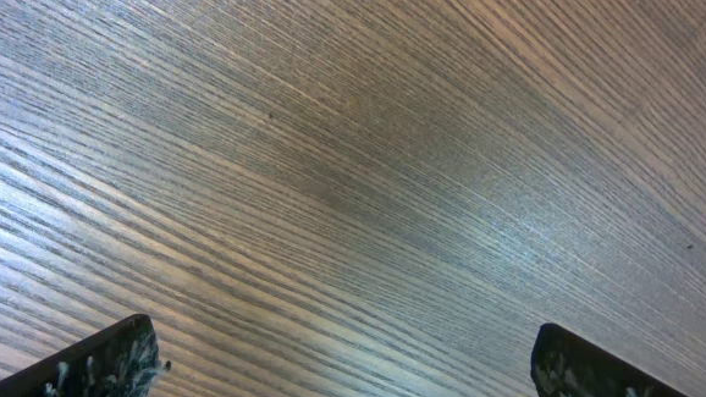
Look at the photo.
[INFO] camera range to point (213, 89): 14 centimetres
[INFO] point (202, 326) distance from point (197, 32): 12 centimetres
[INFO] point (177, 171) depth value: 15 centimetres
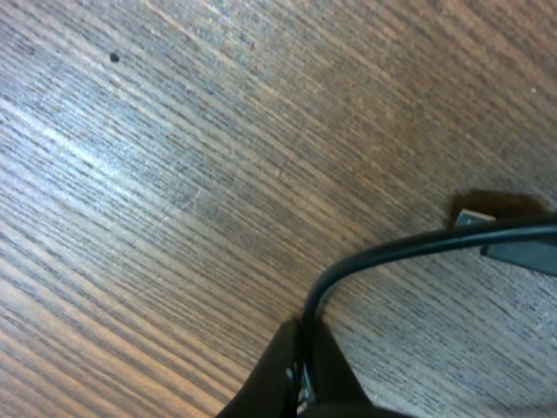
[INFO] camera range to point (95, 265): 10 centimetres
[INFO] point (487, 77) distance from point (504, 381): 8 centimetres
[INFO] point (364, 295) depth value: 9 centimetres
